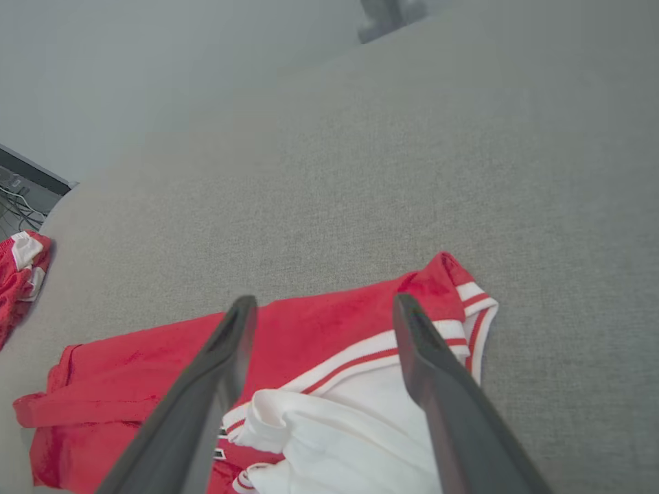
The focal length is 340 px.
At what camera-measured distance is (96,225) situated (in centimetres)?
44.6

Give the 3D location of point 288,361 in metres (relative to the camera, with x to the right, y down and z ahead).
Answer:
(-0.025, 0.070, 0.209)

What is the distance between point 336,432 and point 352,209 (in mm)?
141

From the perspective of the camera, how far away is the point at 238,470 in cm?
20.5

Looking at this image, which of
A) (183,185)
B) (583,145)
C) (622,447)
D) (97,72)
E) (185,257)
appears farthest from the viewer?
(97,72)

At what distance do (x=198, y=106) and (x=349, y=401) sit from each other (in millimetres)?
747

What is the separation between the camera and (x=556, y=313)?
16.6 cm

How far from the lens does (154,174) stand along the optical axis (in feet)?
1.411

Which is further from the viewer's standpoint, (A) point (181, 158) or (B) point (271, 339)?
(A) point (181, 158)

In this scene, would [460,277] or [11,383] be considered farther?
[11,383]

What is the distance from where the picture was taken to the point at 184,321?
0.276m

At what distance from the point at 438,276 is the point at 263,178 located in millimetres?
190

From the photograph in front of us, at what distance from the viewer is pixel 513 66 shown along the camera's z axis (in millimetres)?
239

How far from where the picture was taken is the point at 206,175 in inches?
14.00

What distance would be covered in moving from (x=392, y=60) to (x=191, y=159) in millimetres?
245

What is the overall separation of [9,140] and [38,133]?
99 mm

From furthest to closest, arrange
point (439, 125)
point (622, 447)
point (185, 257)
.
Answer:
point (185, 257), point (439, 125), point (622, 447)

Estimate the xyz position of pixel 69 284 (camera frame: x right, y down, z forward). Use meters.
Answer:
(-0.325, 0.047, 0.410)

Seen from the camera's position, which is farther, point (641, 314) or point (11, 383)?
point (11, 383)

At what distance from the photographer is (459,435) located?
0.211 feet

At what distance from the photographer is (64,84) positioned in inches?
26.72

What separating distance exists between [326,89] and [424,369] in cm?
31.1

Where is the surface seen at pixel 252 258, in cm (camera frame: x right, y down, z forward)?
(-6.0, 0.9, 26.7)
